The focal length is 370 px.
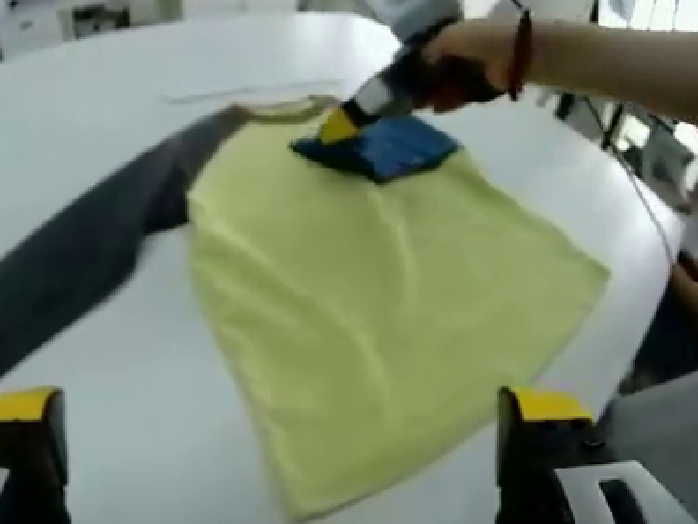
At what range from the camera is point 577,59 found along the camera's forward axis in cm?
21.2

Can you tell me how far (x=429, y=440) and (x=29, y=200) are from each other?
39.7 cm

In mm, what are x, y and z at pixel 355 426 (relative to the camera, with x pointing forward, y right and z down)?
(201, 7, 93)

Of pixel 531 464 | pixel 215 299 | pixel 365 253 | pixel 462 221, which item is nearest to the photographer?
pixel 531 464

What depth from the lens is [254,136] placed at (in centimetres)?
39.1

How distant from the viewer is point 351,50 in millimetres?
736

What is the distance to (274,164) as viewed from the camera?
357mm

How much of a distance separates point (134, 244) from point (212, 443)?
0.165 m

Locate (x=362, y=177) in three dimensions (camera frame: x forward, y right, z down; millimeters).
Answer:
(367, 14, -84)

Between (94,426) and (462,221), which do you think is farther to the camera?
(462,221)

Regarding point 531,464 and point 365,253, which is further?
point 365,253

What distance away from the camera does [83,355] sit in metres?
0.187

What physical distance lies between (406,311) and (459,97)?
0.617ft

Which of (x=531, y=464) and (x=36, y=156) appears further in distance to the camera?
(x=36, y=156)

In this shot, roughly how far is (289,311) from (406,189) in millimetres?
186

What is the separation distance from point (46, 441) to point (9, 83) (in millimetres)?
821

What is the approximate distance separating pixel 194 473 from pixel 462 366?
0.178 meters

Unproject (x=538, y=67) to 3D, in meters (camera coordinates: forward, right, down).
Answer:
(0.232, 0.152, -0.140)

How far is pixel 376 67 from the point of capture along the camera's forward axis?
2.176 ft

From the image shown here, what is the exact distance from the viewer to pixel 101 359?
0.190 m

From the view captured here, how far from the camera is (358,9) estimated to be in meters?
2.412

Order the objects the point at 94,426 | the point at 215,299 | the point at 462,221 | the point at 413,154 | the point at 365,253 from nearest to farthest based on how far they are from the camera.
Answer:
the point at 94,426
the point at 215,299
the point at 365,253
the point at 462,221
the point at 413,154

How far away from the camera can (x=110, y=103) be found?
1.371 feet
